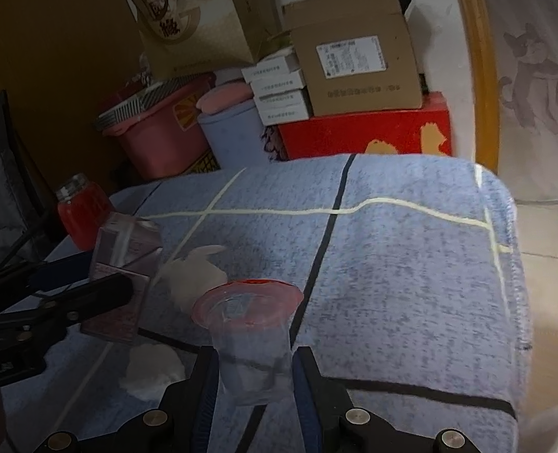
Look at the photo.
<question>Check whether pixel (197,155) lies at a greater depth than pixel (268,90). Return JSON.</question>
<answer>{"result": true}</answer>
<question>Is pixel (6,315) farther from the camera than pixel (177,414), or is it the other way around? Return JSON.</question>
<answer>{"result": "pixel (6,315)"}</answer>
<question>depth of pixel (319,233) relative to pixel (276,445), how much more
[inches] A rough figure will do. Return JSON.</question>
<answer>{"result_in": 6}</answer>
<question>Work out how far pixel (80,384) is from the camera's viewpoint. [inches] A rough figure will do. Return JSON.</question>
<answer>{"result_in": 8}</answer>
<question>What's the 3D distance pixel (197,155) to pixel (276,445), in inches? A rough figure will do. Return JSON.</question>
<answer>{"result_in": 32}</answer>
